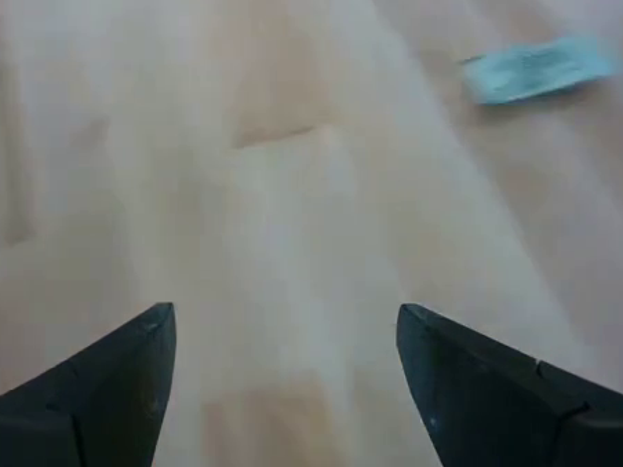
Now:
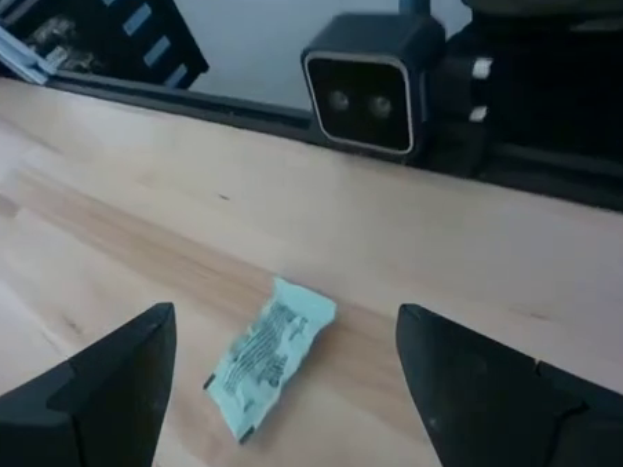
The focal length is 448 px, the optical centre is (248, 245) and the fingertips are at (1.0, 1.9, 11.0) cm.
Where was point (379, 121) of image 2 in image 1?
out of view
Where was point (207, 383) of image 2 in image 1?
[470, 59]
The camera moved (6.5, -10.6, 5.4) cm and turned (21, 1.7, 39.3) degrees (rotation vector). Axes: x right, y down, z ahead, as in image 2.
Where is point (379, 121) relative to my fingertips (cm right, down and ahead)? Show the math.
In image 1: out of view, so can't triangulate
Depth: about 17.4 cm
Right of the camera = (x - centre x) * depth / focal length = (379 - 248) * 17.4 / 448 = 5.1 cm
Down from the camera = (y - centre y) * depth / focal length = (121 - 245) * 17.4 / 448 = -4.8 cm
Offset = (right, down, depth) - fingertips = (5.1, -4.8, 17.4) - (1.0, 1.9, 11.0) = (4.1, -6.7, 6.4) cm
Would closing now pinch that exact spot? no
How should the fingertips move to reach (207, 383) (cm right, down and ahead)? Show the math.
In image 1: (470, 59)
Lens distortion: small
Without the rotation = (470, 59) rotated by (-21, -1.7, -39.3) degrees = (334, 143)
Shift in y = 143 - 383 = -240 px
Pixels from centre = 143 - 245 = -102 px
Depth = (focal length * move down - pixels from centre * move ahead) / shift = (448 * (-10.6) - (-102) * 5.4) / (-240) = (-4748.8 - (-550.8)) / (-240) = -4198 / (-240) = 17.5 cm
Right of the camera = (x - centre x) * depth / focal length = (207 - 248) * 17.5 / 448 = -1.6 cm
Down from the camera = (y - centre y) * depth / focal length = (383 - 245) * 17.5 / 448 = 5.4 cm
Offset = (right, down, depth) - fingertips = (-1.6, 5.4, 17.5) - (1.0, 1.9, 11.0) = (-2.6, 3.5, 6.5) cm
Would closing now pinch that exact spot? no
